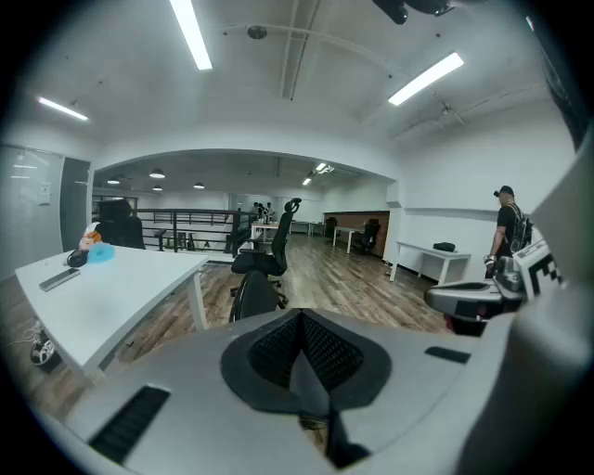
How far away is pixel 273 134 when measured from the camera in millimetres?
2411

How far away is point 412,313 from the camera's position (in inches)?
52.21

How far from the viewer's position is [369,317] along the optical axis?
1320mm

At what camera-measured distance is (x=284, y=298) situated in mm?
1541

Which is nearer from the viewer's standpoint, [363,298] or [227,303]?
[227,303]

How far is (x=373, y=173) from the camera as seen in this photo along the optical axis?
2.876 meters

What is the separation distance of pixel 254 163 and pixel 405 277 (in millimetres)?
5970

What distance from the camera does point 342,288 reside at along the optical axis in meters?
2.024

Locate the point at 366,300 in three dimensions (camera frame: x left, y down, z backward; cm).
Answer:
(-90.3, 82.2, -167.7)

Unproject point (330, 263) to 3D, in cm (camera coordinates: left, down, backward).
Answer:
(-75.2, 58.7, -317.0)

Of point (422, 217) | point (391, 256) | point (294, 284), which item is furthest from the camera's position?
point (391, 256)

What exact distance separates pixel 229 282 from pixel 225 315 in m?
0.753

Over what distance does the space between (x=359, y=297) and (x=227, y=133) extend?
3.774 meters

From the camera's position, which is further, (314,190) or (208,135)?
(314,190)

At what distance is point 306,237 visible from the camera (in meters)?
6.276

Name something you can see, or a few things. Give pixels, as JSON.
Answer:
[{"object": "backrest", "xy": [256, 295]}]

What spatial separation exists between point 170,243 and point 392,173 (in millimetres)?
5696

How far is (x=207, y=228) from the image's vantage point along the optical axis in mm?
3054
